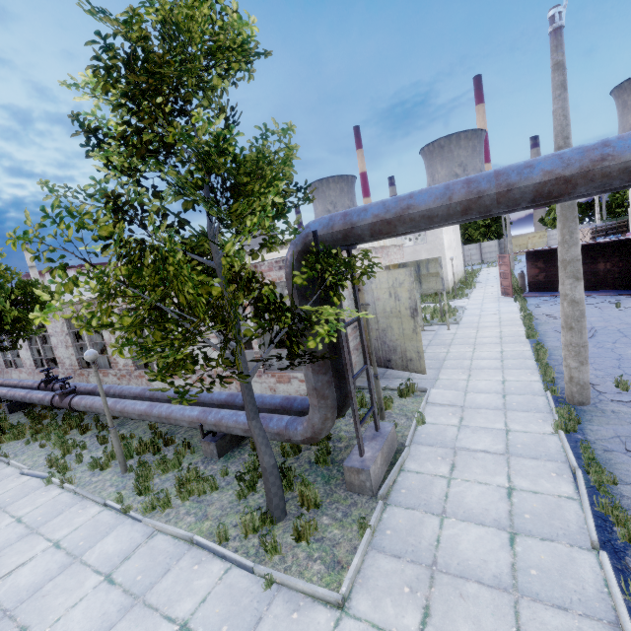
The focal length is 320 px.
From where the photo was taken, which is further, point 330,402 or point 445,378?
point 445,378

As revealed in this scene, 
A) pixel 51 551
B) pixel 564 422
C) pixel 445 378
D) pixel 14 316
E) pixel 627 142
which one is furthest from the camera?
pixel 14 316

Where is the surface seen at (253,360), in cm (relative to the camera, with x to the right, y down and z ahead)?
(-99, 72, 508)

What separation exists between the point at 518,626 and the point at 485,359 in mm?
9428

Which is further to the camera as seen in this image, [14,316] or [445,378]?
[14,316]

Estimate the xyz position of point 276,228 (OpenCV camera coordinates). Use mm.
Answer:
(-684, -1532, 5539)

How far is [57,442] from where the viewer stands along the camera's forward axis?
10836 millimetres

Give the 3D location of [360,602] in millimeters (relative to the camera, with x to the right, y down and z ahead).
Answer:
(605, 3875, 4254)

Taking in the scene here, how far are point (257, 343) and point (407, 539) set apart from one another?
7.65 m

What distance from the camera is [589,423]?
712cm

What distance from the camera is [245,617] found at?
4328 mm

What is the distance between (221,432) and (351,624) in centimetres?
512

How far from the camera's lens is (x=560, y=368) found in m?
10.1

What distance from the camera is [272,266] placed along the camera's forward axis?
33.7 ft

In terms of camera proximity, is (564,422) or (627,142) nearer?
(627,142)

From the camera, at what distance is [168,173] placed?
4.80 m

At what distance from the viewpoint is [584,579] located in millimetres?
4055

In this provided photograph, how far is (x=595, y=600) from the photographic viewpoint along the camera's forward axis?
3805 mm

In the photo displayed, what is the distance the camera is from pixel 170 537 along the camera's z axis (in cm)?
600

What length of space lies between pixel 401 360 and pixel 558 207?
21.7 ft

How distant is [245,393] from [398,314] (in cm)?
735

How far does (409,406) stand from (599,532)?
497 cm

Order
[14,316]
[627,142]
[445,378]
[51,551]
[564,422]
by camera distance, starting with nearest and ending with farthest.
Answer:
[627,142]
[51,551]
[564,422]
[445,378]
[14,316]
